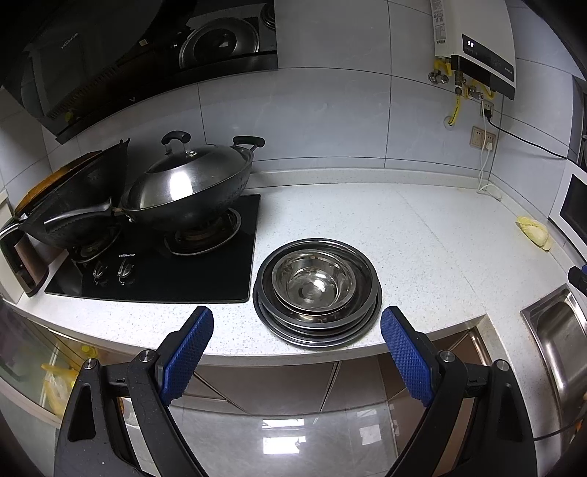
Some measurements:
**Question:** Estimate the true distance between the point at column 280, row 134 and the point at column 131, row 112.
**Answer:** 50.5 cm

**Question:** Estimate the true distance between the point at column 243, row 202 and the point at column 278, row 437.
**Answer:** 94.4 cm

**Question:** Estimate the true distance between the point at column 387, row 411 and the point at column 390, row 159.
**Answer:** 104.5 cm

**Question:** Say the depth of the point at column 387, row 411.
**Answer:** 76.2 cm

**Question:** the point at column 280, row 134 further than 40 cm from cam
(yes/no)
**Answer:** yes

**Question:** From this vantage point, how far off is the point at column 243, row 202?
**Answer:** 65.2 cm

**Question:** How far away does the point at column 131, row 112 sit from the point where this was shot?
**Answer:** 48.8 cm

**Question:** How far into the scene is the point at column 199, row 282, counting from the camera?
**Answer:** 40.6 cm

